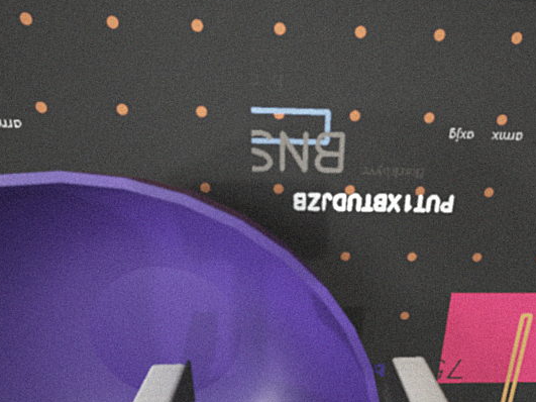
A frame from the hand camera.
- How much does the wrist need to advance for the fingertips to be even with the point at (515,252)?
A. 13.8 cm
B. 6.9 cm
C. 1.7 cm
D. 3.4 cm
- B
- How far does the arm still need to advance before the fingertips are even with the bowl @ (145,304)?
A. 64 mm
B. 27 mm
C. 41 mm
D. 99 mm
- A
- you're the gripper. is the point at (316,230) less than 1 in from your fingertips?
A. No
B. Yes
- A
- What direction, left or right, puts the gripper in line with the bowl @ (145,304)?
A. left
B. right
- A
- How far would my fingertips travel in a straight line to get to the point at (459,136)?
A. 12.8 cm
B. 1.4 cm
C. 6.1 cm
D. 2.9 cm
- A
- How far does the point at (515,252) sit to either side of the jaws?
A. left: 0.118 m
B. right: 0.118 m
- B
